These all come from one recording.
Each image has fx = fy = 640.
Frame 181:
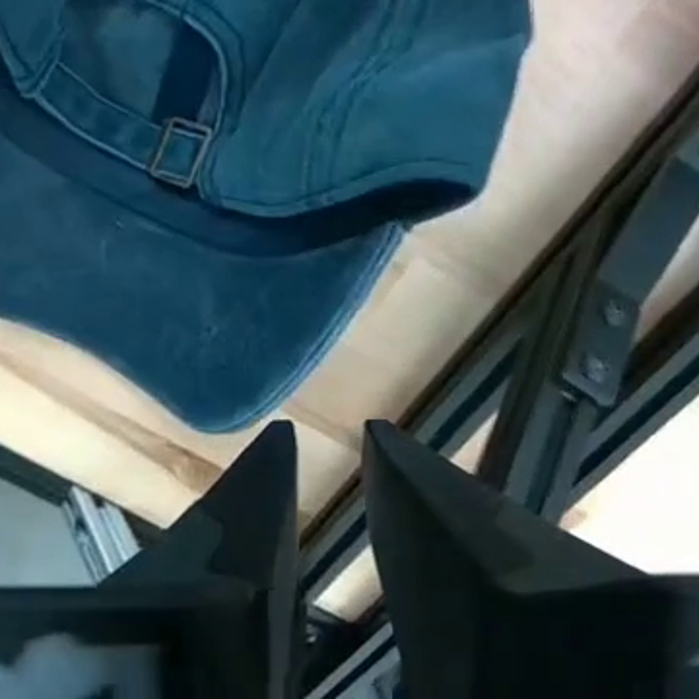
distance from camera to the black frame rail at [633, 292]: 189 mm
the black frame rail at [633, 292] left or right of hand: right
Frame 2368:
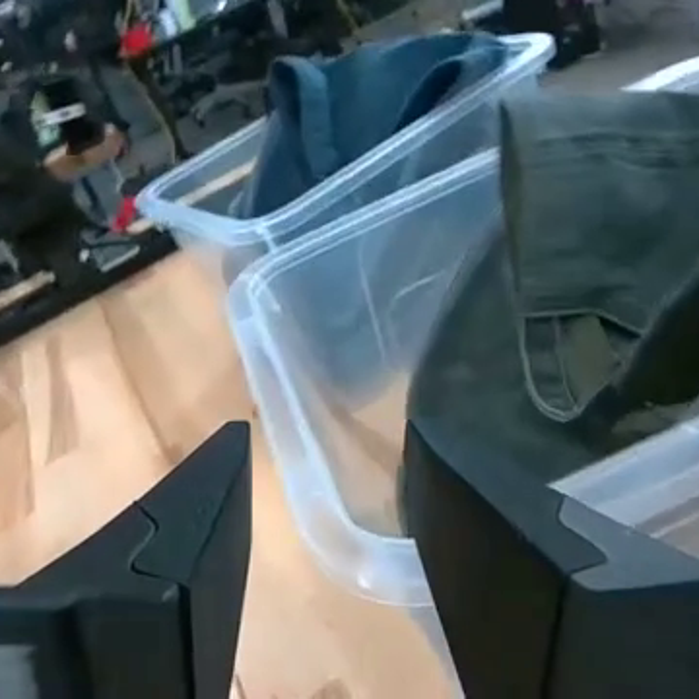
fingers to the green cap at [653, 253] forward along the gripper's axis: 157 mm
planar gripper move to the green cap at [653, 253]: 140 mm to the right; 1 mm up
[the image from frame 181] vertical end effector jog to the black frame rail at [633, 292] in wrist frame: 5 mm up
